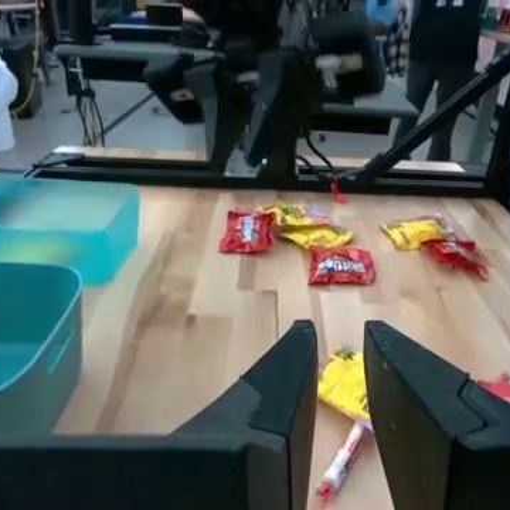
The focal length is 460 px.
the red candy packet @ (247, 235) est. width (cm): 5.8
3D distance between the red candy packet @ (247, 235) and the yellow packet @ (342, 383) (cm): 26.1
lens-to-red candy packet @ (247, 235) distance (cm): 56.1
